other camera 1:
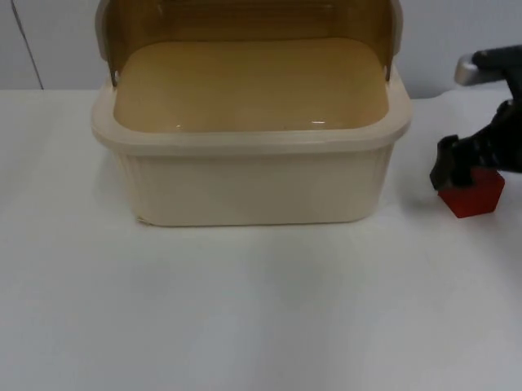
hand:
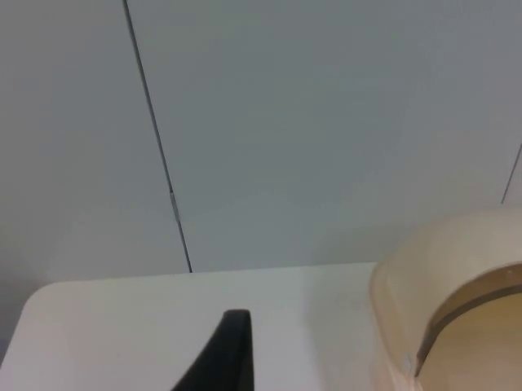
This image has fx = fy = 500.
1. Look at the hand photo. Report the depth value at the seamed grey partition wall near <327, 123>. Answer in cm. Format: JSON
{"result_cm": 50.3}
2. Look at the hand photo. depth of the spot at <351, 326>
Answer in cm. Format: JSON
{"result_cm": 59.9}
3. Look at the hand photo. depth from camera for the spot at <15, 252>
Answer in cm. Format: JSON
{"result_cm": 62.0}
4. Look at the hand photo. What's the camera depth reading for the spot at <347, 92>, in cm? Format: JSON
{"result_cm": 47.9}
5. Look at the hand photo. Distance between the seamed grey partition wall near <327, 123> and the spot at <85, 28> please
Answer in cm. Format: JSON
{"result_cm": 23.7}
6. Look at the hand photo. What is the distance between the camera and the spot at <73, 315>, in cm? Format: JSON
{"result_cm": 62.7}
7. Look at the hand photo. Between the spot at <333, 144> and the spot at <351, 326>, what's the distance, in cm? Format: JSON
{"result_cm": 22.4}
